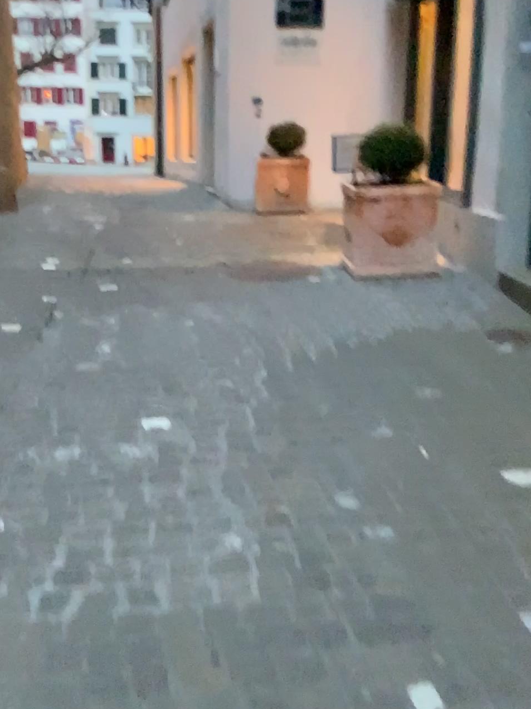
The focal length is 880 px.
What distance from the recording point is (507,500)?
2.62m

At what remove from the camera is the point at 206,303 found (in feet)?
15.1

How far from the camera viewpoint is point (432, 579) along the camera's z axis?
7.21 feet

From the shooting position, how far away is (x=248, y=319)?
4305 millimetres

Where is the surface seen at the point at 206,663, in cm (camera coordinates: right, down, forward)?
(-12, 65, 188)

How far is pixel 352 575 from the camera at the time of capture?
221 cm

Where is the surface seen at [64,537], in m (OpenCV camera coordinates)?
(-0.55, 0.50, 2.40)

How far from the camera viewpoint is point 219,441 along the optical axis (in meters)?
3.00

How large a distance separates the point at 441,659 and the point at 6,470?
1.51 m

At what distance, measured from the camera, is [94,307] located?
4.56 metres

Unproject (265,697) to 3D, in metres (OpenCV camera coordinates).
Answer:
(0.00, 0.68, 1.78)

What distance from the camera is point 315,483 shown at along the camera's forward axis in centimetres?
271

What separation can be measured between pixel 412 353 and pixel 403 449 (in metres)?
0.96

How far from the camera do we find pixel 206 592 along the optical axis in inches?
84.4
